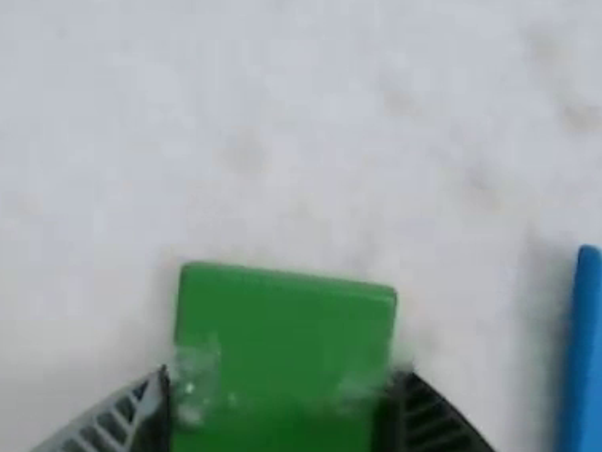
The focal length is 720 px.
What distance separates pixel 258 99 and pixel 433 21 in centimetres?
3.1

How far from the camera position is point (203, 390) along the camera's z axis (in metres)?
0.114

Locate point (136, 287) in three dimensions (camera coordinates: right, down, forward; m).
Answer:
(-0.029, 0.011, 0.126)

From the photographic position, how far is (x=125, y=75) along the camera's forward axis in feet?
0.411

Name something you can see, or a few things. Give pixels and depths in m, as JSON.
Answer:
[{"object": "green square", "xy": [285, 358], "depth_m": 0.113}]

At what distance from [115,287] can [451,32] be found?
0.234 feet

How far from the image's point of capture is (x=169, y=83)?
0.410ft

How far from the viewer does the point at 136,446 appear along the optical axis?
97mm

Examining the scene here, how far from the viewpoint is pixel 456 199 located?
12.3cm

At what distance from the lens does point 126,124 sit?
126 mm

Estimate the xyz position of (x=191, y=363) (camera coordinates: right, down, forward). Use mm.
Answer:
(-18, 22, 115)

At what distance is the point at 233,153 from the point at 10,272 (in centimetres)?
4.7

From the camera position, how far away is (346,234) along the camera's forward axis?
0.407 feet

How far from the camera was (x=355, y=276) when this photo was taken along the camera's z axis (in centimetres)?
12.4

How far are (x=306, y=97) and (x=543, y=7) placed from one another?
0.129ft
